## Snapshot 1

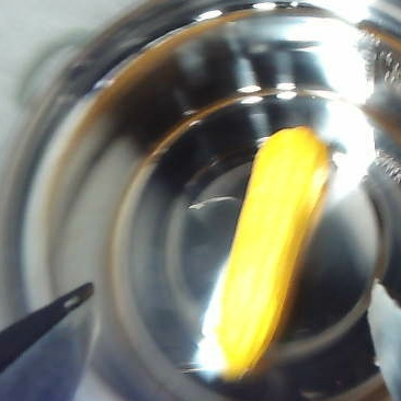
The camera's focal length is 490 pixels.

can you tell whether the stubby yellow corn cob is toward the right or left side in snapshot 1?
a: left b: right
b
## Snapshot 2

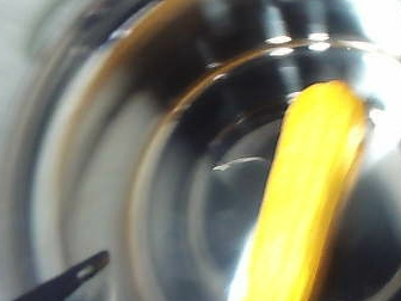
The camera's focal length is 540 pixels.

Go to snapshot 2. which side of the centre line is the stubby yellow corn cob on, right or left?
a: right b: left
a
